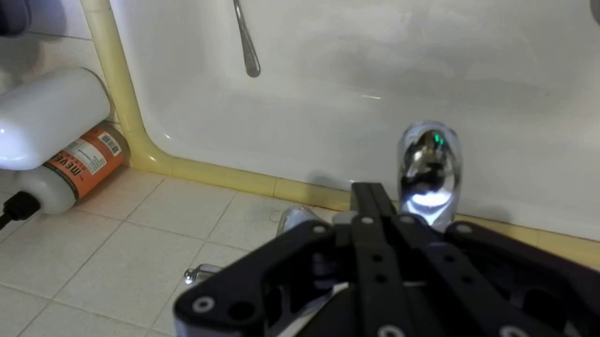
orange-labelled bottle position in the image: (89, 161)
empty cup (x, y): can't see any empty cup
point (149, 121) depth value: 18 inches
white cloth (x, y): not found
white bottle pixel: (52, 119)
